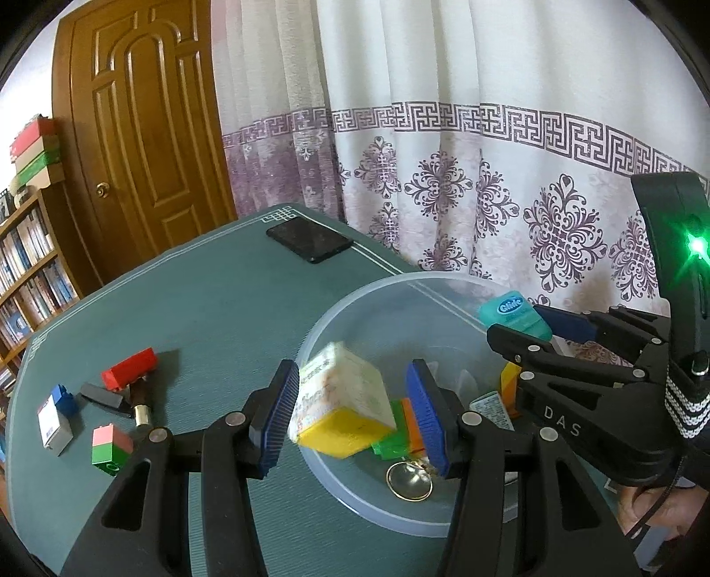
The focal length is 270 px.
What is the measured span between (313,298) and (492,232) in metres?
0.28

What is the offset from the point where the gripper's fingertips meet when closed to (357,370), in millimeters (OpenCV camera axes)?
(4, 10, 30)

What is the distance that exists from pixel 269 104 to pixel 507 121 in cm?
47.3

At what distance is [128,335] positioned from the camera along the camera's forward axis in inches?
11.45

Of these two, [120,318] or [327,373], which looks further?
[120,318]

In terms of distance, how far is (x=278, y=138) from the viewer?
1.692 ft

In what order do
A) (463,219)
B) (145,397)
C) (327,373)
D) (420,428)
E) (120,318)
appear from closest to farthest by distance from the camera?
(420,428), (327,373), (145,397), (120,318), (463,219)

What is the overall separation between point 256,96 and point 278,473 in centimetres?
66.0

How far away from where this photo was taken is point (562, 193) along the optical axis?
0.724 ft

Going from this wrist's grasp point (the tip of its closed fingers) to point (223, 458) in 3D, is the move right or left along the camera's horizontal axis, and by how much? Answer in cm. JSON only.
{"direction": "left", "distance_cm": 3.5}

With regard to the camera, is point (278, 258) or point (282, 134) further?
point (282, 134)

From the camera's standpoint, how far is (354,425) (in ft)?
0.44

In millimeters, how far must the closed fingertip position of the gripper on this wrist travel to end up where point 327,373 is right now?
25

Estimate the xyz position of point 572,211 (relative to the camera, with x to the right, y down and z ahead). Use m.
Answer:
(0.244, -0.094, 0.215)

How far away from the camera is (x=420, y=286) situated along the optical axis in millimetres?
265

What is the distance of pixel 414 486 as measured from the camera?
0.14 metres

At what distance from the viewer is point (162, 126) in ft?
2.66

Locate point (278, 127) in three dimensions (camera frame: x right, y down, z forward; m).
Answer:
(-0.159, -0.370, 0.501)

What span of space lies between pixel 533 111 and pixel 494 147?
0.266 ft

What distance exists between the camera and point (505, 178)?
301 millimetres

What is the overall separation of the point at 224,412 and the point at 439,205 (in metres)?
0.43

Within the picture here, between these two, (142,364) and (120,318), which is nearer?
(142,364)

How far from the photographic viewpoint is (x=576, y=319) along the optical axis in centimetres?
13.3

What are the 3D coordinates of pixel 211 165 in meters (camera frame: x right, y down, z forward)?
(-0.646, -0.604, 1.038)

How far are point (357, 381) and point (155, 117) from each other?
1344mm

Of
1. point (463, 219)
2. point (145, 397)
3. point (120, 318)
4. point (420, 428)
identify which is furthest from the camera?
point (463, 219)

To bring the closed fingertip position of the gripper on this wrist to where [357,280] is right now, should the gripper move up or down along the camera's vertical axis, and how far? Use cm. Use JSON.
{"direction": "up", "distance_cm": 5.4}
